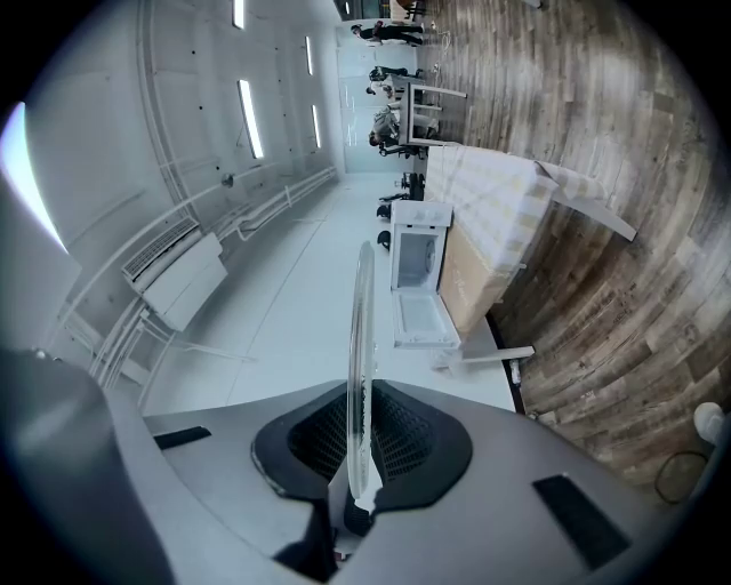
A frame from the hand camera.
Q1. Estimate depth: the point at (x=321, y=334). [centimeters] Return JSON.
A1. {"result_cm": 133.4}

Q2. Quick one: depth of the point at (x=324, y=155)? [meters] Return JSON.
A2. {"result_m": 4.444}

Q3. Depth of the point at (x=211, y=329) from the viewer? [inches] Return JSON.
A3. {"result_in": 54.1}

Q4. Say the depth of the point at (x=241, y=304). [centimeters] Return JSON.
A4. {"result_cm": 159.1}

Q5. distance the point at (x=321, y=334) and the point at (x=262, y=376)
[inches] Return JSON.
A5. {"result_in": 21.8}

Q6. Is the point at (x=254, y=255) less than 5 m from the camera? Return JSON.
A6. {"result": true}

